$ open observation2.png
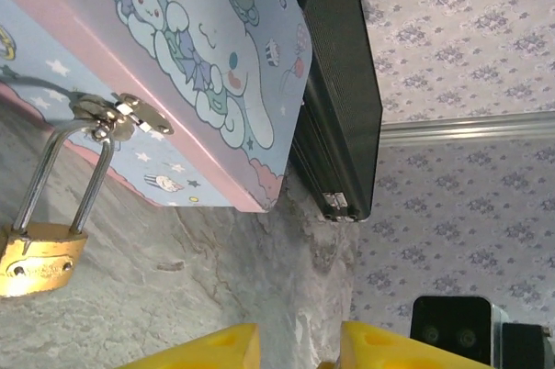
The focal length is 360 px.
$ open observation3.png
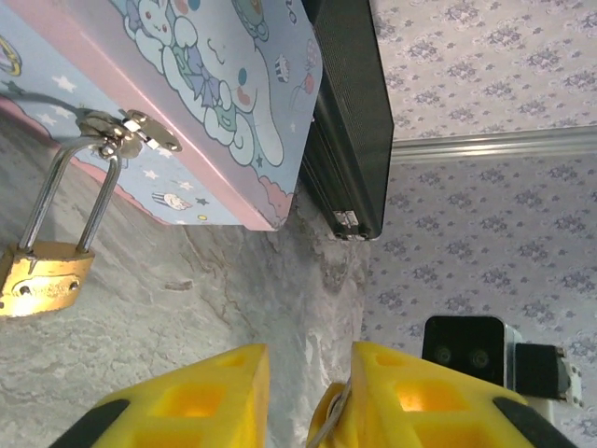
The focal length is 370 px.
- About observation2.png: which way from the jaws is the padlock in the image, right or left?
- Left.
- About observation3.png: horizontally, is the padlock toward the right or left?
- Left.
